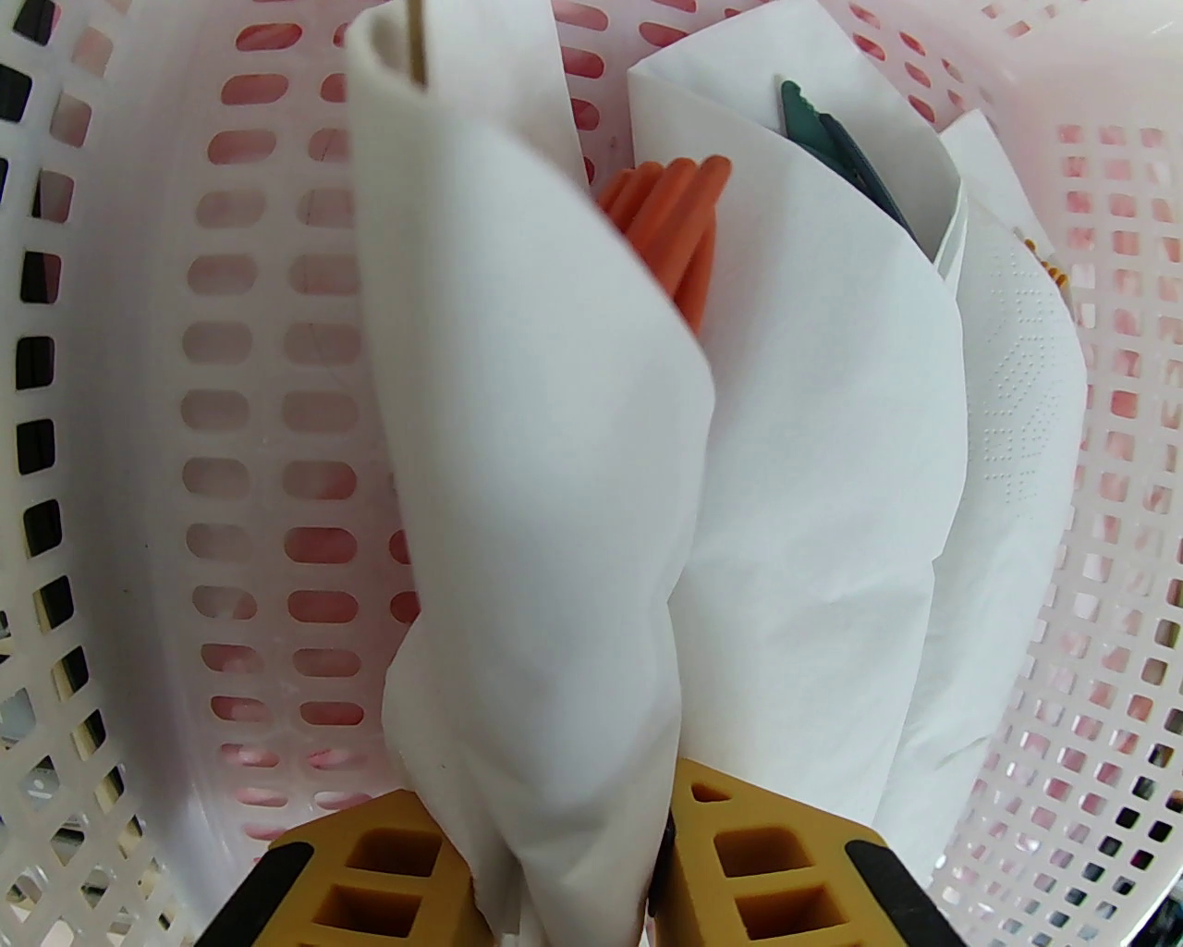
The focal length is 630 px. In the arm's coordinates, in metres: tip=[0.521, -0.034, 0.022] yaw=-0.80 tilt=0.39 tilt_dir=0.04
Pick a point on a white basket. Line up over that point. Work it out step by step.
White basket: at (195, 376)
Where the gripper would land: (543, 763)
Error right in the picture ≈ -0.048 m
Error up in the picture ≈ 0.062 m
Picture right, in the arm's axes = (cos(yaw), sin(yaw)) = (cos(-0.80), sin(-0.80)) = (0.697, -0.717)
Picture up, in the arm's axes = (-sin(yaw), cos(yaw)) = (0.717, 0.697)
Move = error right × picture right + error up × picture up = -0.048 × (0.697, -0.717) + 0.062 × (0.717, 0.697) = (0.011, 0.078) m
New position = tip + move = (0.521, -0.034) + (0.011, 0.078) = (0.532, 0.044) m
Distance to move = √(0.011² + 0.078²) = 0.079 m
Lined up before the move (within 0.02 m)? 0.079 ≥ 0.02, so no
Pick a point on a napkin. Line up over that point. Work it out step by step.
Napkin: at (543, 386)
Where the gripper would land: (543, 763)
Error right in the picture ≈ -0.008 m
Error up in the picture ≈ 0.059 m
Picture right, in the arm's axes = (cos(yaw), sin(yaw)) = (cos(-0.80), sin(-0.80)) = (0.697, -0.717)
Picture up, in the arm's axes = (-sin(yaw), cos(yaw)) = (0.717, 0.697)
Move = error right × picture right + error up × picture up = -0.008 × (0.697, -0.717) + 0.059 × (0.717, 0.697) = (0.037, 0.047) m
New position = tip + move = (0.521, -0.034) + (0.037, 0.047) = (0.558, 0.013) m
Distance to move = √(0.037² + 0.047²) = 0.060 m
Lined up before the move (within 0.02 m)? 0.060 ≥ 0.02, so no
